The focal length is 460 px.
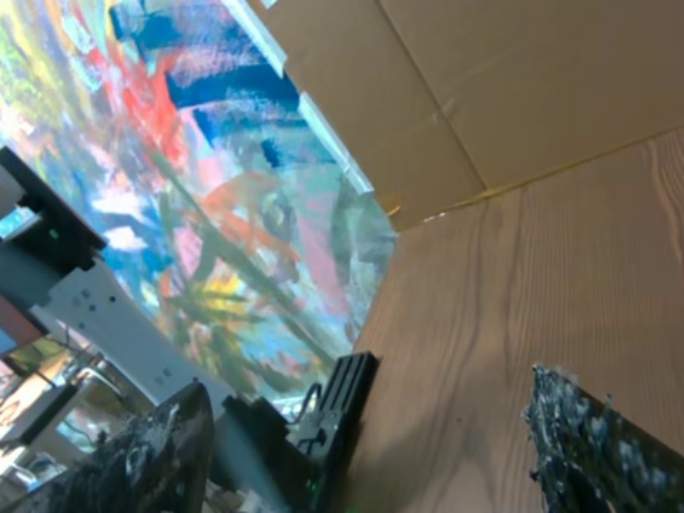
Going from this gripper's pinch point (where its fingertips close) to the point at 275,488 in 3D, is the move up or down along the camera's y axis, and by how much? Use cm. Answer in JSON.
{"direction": "down", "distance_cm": 20.7}

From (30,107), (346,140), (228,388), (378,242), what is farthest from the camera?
(30,107)

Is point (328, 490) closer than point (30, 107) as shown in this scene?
Yes

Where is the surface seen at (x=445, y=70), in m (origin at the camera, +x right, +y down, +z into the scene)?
(0.166, -0.299, 0.734)

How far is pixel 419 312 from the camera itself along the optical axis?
0.696 m

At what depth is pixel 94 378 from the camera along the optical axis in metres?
1.442

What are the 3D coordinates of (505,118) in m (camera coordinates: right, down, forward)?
(0.267, -0.225, 0.744)

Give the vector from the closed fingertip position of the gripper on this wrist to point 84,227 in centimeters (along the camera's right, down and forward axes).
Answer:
(-23.9, -6.1, 33.6)

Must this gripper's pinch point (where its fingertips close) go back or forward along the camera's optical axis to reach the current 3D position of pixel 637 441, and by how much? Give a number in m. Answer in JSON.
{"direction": "back", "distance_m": 0.028}

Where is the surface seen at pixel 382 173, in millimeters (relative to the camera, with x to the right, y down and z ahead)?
(80, -162, 897)

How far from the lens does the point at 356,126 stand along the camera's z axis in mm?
855

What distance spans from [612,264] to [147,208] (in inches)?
42.93

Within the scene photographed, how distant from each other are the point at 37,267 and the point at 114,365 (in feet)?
0.361

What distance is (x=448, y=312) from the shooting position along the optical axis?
0.655 m

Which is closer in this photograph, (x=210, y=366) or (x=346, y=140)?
(x=346, y=140)

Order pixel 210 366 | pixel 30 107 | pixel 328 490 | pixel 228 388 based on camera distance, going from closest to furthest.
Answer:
pixel 228 388
pixel 328 490
pixel 30 107
pixel 210 366

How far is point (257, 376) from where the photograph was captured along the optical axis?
5.164ft

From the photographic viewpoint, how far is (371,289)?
3.665 feet

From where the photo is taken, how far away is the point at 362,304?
1160 millimetres

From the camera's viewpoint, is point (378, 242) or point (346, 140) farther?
point (378, 242)

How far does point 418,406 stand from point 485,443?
0.356 ft

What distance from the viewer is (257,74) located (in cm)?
87.0

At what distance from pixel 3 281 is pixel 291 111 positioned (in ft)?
1.981

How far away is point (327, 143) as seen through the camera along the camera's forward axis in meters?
0.904

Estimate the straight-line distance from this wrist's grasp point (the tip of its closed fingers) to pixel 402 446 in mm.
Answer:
466

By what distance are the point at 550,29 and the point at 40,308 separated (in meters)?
0.714

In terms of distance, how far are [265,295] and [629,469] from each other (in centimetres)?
124.2
